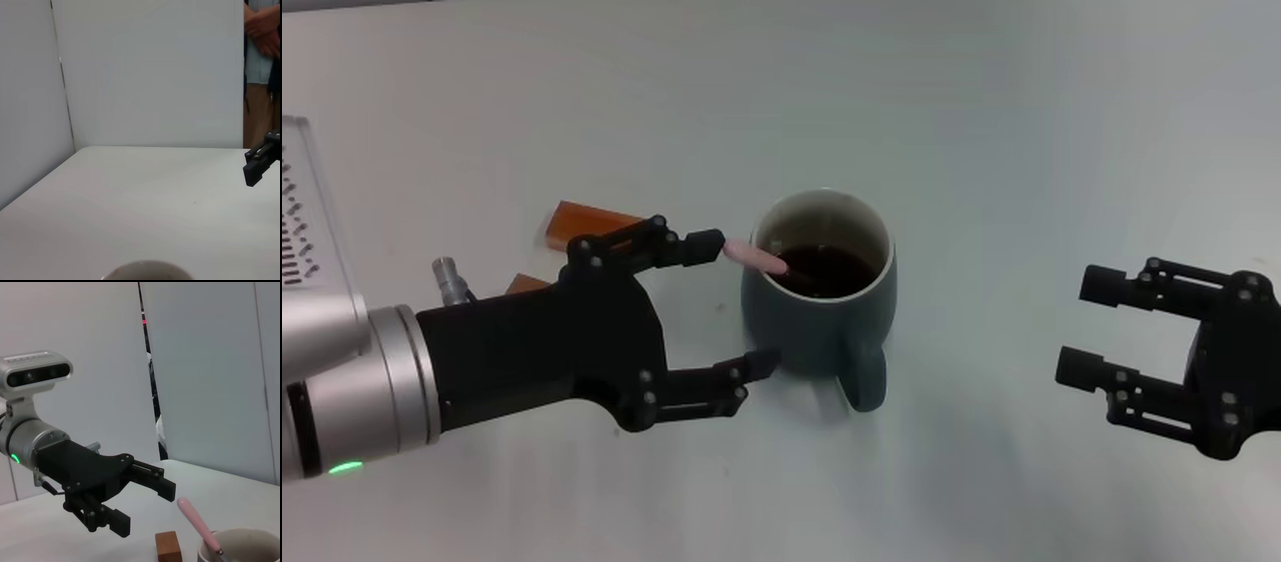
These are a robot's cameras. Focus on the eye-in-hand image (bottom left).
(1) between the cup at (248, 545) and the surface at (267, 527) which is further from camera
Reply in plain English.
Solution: Of the cup at (248, 545) and the surface at (267, 527), the camera is farther from the surface at (267, 527).
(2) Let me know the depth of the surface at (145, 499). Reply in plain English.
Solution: The surface at (145, 499) is at a depth of 0.735 m.
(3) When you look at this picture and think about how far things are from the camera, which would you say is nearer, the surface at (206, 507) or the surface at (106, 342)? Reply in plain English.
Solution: Depth-wise, of the surface at (206, 507) and the surface at (106, 342), the nearer is the surface at (206, 507).
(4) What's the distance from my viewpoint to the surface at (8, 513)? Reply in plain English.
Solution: Along the camera's viewing axis, the surface at (8, 513) is 0.782 m out.
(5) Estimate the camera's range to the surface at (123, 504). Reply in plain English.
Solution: The estimated depth of the surface at (123, 504) from the camera is 0.726 m.
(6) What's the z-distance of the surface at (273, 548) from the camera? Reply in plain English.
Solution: The surface at (273, 548) sits 0.320 m from the camera.
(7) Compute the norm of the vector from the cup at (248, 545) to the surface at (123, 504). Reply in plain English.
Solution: Between the cup at (248, 545) and the surface at (123, 504), the distance is 0.411 m.
